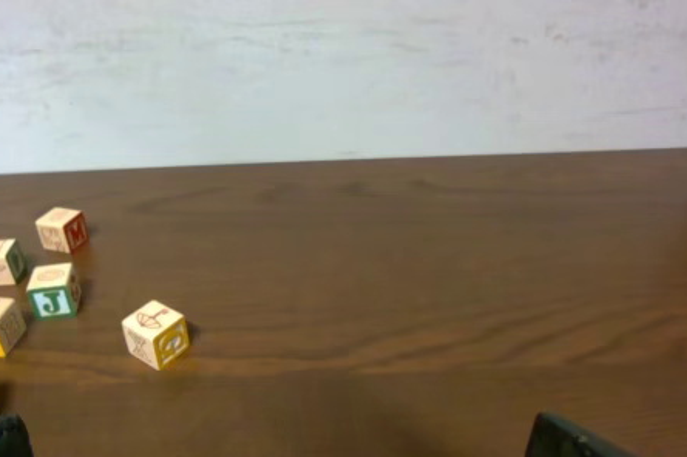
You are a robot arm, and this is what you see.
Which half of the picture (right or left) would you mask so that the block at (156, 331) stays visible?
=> Right
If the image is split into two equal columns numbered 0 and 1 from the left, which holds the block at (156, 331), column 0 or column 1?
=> Column 0
